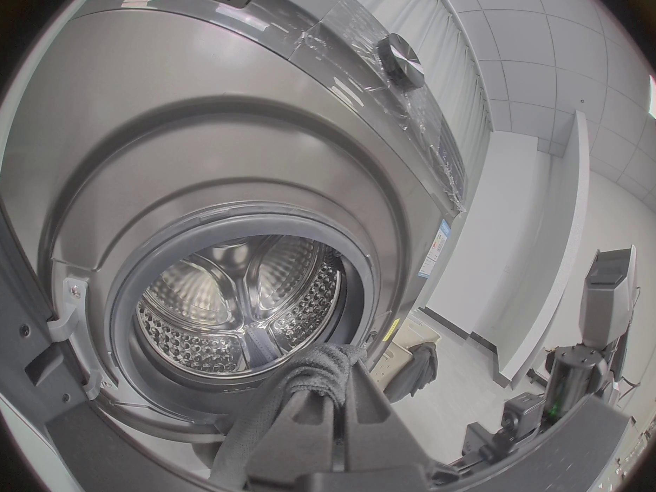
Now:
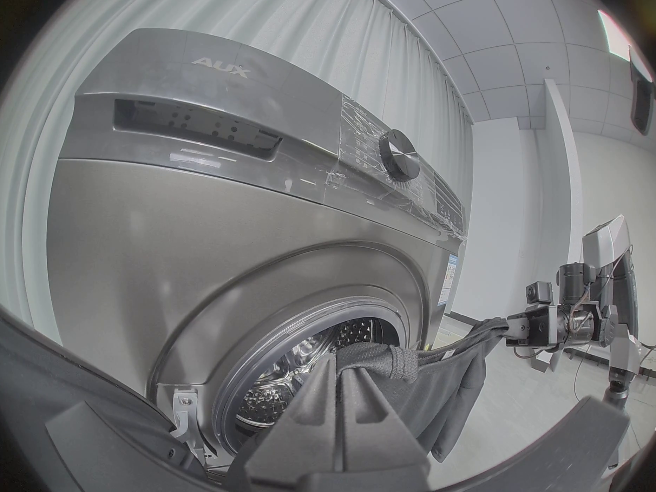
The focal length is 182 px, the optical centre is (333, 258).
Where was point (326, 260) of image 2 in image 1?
[281, 138]
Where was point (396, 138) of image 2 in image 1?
[399, 43]
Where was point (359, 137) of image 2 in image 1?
[354, 23]
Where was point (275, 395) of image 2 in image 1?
[224, 345]
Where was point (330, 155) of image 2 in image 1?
[310, 16]
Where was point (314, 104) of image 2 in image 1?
out of view
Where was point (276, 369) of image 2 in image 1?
[231, 317]
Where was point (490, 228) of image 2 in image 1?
[484, 233]
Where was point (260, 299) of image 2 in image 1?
[180, 159]
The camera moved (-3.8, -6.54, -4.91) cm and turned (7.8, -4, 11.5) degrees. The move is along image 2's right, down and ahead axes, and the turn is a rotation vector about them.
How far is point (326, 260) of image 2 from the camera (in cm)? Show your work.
In image 1: (281, 138)
Lens distortion: too large to triangulate
Estimated depth ≈ 17.8 cm
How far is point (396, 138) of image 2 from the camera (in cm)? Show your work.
In image 1: (399, 43)
Lens distortion: too large to triangulate
Estimated depth ≈ 17.5 cm
